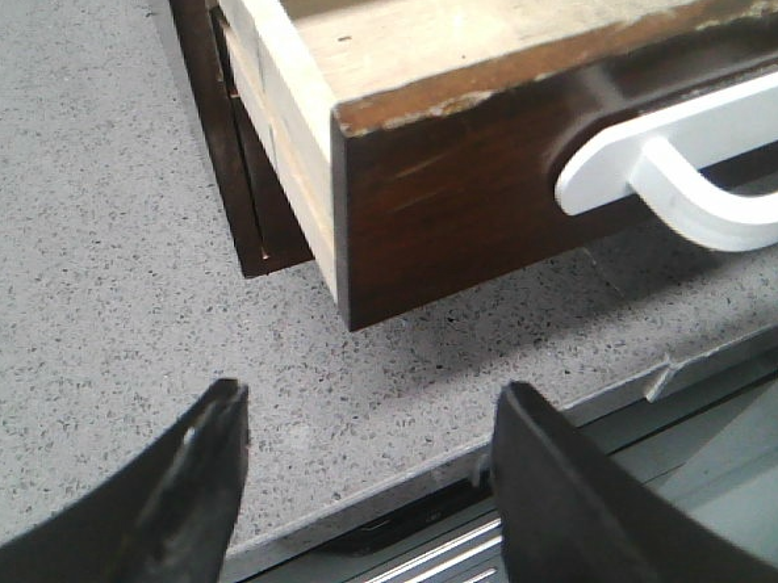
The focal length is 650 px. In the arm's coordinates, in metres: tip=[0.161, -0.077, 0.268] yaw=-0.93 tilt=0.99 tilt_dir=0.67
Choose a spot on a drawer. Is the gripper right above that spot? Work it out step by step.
Drawer: pixel (421, 89)
Where the gripper would land: (374, 581)
Error right in the picture ≈ 0.009 m
Error up in the picture ≈ 0.056 m
Picture right, in the arm's axes = (cos(yaw), sin(yaw)) = (cos(-0.93), sin(-0.93)) = (0.598, -0.802)
Picture up, in the arm's axes = (-sin(yaw), cos(yaw)) = (0.802, 0.598)
Move = error right × picture right + error up × picture up = 0.009 × (0.598, -0.802) + 0.056 × (0.802, 0.598) = (0.050, 0.026) m
Goal = tip + move = (0.161, -0.077) + (0.050, 0.026) = (0.211, -0.051) m
Distance to move = √(0.050² + 0.026²) = 0.056 m
Lined up (within 0.02 m)? 0.056 ≥ 0.02, so no
